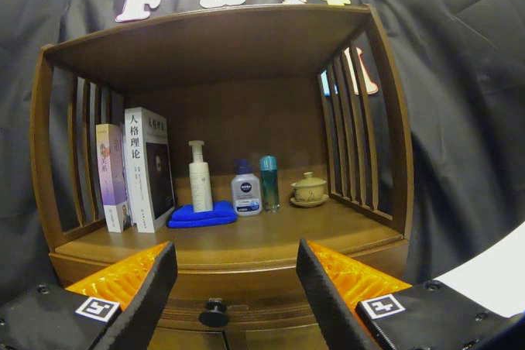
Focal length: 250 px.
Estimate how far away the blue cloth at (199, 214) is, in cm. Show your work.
Physical size ≈ 12.8 cm
Edges: (169, 219), (234, 210)
Size in pixels = √((234 - 169)² + (219 - 210)²) = 66 px
Depth = focal length × physical size / size in pixels = 250 × 12.8 / 66 = 48.5 cm
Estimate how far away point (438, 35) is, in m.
0.874
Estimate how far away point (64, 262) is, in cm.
27.6
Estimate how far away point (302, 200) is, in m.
0.530
